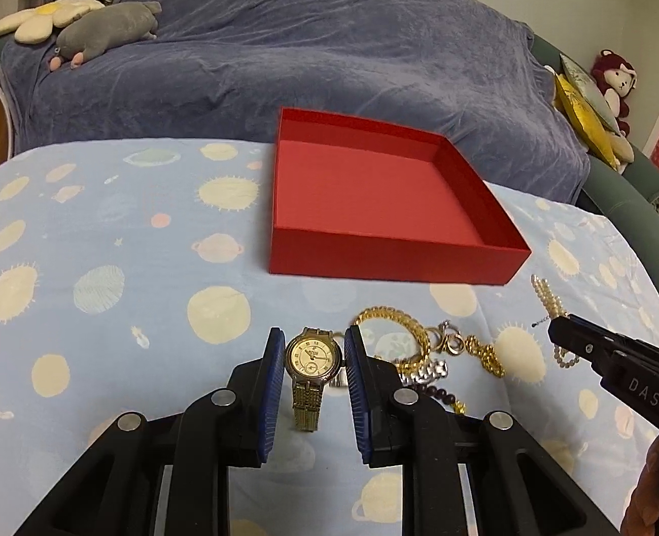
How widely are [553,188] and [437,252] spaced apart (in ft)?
3.546

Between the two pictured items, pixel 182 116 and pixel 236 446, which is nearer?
pixel 236 446

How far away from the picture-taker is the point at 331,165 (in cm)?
37.5

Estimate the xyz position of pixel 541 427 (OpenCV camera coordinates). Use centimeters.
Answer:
(17.3, 13.0, 18.9)

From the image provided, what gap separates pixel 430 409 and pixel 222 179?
1.024ft

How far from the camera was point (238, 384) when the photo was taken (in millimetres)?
83

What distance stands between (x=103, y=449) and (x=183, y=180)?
307 mm

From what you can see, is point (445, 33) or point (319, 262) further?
point (445, 33)

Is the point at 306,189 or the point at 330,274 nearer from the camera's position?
the point at 330,274

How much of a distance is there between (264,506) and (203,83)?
873 mm

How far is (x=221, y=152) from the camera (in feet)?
1.163

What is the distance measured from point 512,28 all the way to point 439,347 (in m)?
1.789

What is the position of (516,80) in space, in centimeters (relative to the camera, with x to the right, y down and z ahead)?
(86.4, -84.0, 105.6)

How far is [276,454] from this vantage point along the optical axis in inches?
6.09

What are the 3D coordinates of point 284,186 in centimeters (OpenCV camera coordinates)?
(-4.8, -8.8, 32.7)

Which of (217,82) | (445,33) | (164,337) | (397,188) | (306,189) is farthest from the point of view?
(445,33)

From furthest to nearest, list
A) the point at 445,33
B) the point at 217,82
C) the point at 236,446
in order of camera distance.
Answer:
the point at 445,33 → the point at 217,82 → the point at 236,446

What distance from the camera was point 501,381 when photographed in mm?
216

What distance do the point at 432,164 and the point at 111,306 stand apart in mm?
446

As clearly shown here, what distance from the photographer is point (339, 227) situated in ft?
0.974

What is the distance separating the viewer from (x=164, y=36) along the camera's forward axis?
0.851 m

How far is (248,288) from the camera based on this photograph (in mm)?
230

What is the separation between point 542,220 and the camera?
1.407ft
